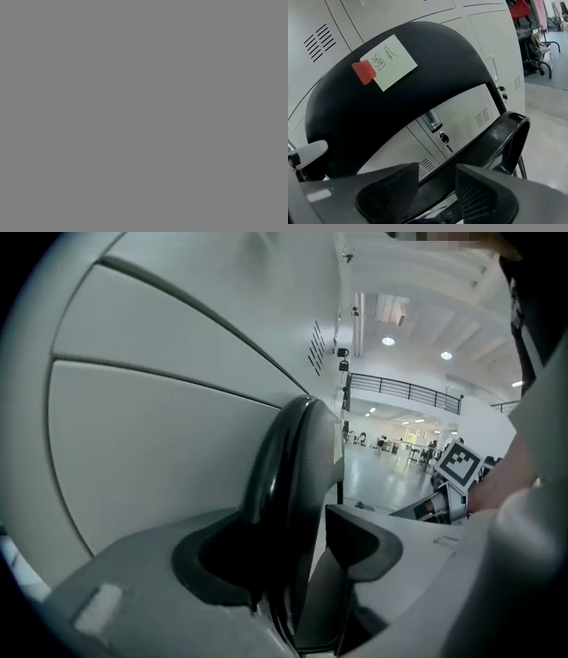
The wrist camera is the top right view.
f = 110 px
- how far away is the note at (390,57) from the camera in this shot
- The note at (390,57) sits about 17.0 cm away.
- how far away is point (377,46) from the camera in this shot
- Roughly 16.4 cm.
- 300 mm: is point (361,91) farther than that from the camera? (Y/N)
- N
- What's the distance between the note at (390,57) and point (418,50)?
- It comes to 5.2 cm.
